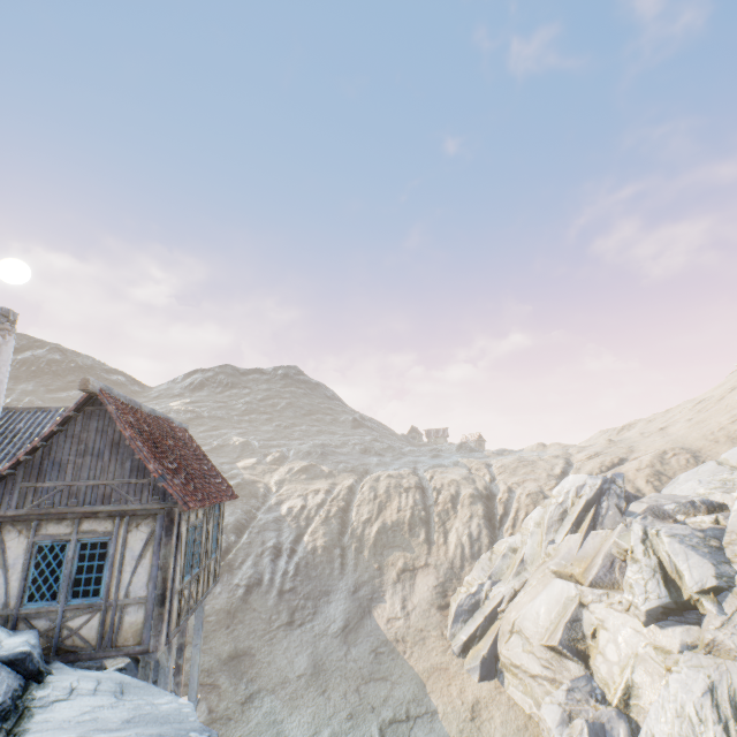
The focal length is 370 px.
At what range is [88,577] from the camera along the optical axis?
8.41 meters

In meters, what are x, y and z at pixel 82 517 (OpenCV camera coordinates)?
(-6.73, 3.51, 8.67)

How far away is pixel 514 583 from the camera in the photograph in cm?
2712

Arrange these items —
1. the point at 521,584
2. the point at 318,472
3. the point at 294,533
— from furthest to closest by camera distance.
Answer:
1. the point at 318,472
2. the point at 294,533
3. the point at 521,584

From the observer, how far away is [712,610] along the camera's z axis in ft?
54.5

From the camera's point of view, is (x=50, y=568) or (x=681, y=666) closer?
(x=50, y=568)

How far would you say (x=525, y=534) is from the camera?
3186 cm

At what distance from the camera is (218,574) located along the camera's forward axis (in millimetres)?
14055

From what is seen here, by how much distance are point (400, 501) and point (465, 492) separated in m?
7.93

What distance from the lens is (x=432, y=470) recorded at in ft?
179

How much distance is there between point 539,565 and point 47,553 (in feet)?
92.7

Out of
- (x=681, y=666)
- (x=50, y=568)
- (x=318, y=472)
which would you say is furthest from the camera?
(x=318, y=472)

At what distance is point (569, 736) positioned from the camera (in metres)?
16.5

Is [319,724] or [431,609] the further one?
[431,609]

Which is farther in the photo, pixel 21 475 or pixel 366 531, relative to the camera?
pixel 366 531

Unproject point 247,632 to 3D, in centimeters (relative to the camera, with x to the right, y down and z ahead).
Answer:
(-877, 1908, 2661)

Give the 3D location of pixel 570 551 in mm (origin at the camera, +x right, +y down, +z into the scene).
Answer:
(13874, 12530, 25297)

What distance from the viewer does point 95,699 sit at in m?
6.25

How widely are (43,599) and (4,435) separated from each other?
16.8ft

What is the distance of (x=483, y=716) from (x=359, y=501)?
26.5 meters

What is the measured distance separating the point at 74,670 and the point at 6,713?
2029 mm

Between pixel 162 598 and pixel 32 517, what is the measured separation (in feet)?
11.6

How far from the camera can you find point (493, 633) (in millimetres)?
24172
